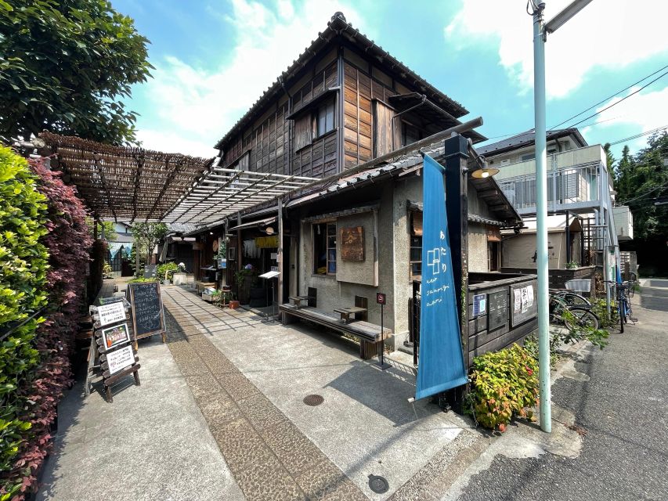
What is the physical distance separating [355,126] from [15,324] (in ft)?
32.6

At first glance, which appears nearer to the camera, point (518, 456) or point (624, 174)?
point (518, 456)

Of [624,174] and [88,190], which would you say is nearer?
[88,190]

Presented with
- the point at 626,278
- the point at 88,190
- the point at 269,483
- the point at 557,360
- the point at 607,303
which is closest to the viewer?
the point at 269,483

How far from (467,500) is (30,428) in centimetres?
386

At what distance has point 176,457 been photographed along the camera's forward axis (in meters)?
3.04

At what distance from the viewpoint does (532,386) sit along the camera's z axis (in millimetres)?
4016

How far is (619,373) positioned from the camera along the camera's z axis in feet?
17.3

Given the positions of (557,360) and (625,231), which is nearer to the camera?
(557,360)

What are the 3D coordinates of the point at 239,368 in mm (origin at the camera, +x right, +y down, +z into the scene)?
(-1839, 2287, 5324)

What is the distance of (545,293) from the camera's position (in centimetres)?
347

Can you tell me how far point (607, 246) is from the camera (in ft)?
32.2

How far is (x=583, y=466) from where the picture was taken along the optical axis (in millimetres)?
2969

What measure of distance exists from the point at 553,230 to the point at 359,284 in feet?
31.3

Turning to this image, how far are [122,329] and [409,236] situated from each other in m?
6.00

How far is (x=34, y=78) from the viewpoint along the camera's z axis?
4715mm

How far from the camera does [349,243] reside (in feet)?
22.7

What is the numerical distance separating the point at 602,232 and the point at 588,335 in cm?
785

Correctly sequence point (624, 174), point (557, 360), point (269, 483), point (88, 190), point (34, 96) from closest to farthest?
point (269, 483)
point (34, 96)
point (557, 360)
point (88, 190)
point (624, 174)

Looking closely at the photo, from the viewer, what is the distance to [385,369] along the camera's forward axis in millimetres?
5312

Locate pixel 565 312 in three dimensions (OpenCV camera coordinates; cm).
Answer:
(477, 128, 564)

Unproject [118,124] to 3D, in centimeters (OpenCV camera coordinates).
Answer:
(-503, -296, 641)

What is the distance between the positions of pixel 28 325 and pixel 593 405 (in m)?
6.97
